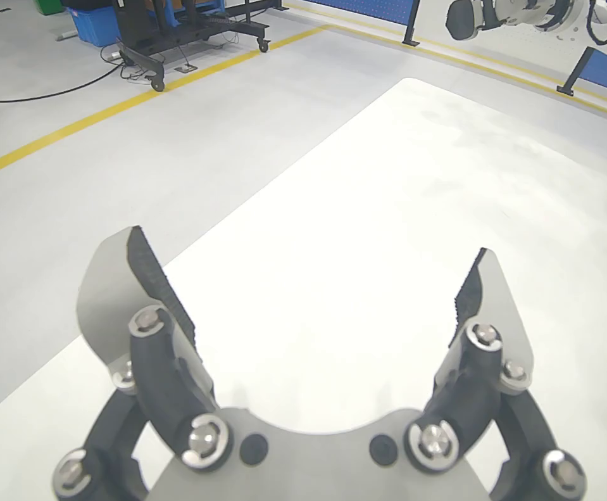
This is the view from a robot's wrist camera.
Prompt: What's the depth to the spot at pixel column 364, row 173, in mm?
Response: Roughly 440 mm.

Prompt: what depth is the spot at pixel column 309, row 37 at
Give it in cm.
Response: I'd say 260.8 cm.

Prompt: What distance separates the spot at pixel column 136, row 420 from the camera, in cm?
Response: The camera is 8.2 cm from the spot at pixel column 136, row 420.

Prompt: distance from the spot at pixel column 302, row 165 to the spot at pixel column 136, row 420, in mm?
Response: I get 397 mm.

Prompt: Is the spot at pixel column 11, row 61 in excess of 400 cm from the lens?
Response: no

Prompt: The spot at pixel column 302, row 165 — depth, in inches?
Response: Maybe 17.3 in.

